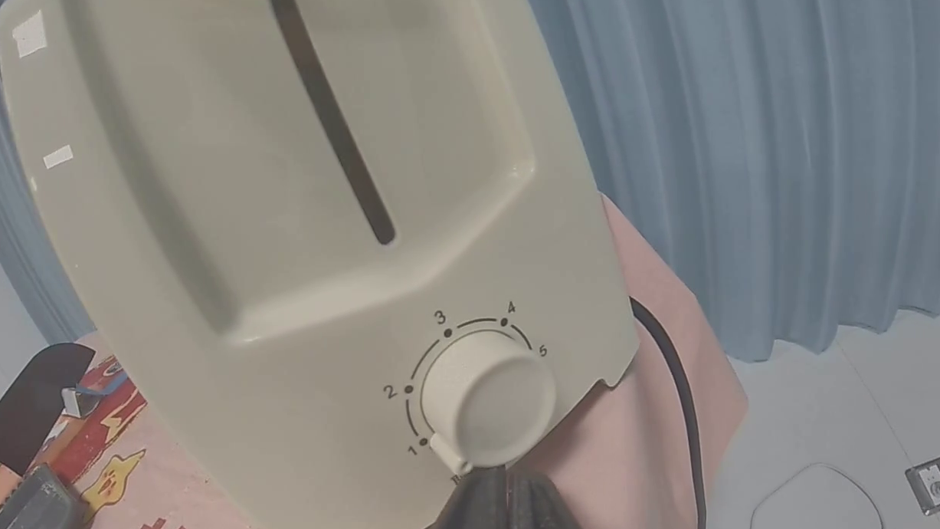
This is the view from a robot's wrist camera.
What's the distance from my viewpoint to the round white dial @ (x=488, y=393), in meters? about 0.080 meters
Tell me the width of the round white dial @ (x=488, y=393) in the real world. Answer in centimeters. about 3.0 centimeters
